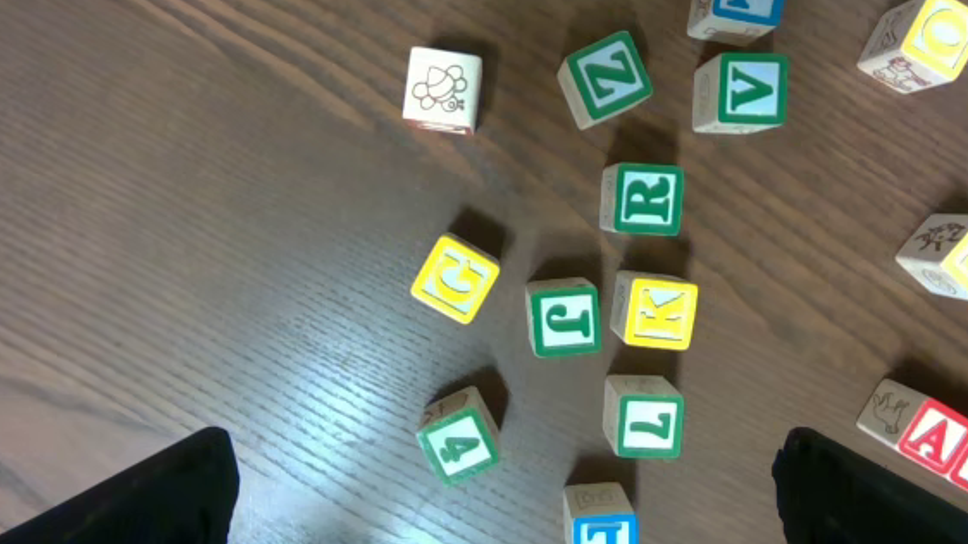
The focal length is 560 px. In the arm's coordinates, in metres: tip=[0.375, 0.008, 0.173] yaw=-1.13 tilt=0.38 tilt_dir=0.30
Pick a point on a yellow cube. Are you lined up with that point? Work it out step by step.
Yellow cube: at (457, 274)
Going straight down, the gripper lands at: (480, 313)
Error right in the image ~ -0.010 m
Error up in the image ~ 0.017 m
Image right, in the arm's axes = (cos(yaw), sin(yaw)) = (cos(-1.13), sin(-1.13)) = (0.427, -0.904)
Image up, in the arm's axes = (-sin(yaw), cos(yaw)) = (0.904, 0.427)
Move = error right * image right + error up * image up = -0.010 * (0.427, -0.904) + 0.017 * (0.904, 0.427) = (0.011, 0.016) m
Target = tip + move = (0.375, 0.008) + (0.011, 0.016) = (0.386, 0.024) m
Length of the move = sqrt(0.011**2 + 0.016**2) = 0.019 m
Lined up (within 0.02 m)? 0.019 < 0.02, so yes
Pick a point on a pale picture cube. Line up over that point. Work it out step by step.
Pale picture cube: at (963, 257)
Going straight down, the gripper lands at: (480, 313)
Error right in the image ~ 0.218 m
Error up in the image ~ 0.026 m
Image right, in the arm's axes = (cos(yaw), sin(yaw)) = (cos(-1.13), sin(-1.13)) = (0.427, -0.904)
Image up, in the arm's axes = (-sin(yaw), cos(yaw)) = (0.904, 0.427)
Move = error right * image right + error up * image up = 0.218 * (0.427, -0.904) + 0.026 * (0.904, 0.427) = (0.117, -0.186) m
Target = tip + move = (0.375, 0.008) + (0.117, -0.186) = (0.492, -0.178) m
Length of the move = sqrt(0.117**2 + (-0.186)**2) = 0.220 m
Lined up before the move (within 0.02 m)? 0.220 >= 0.02, so no
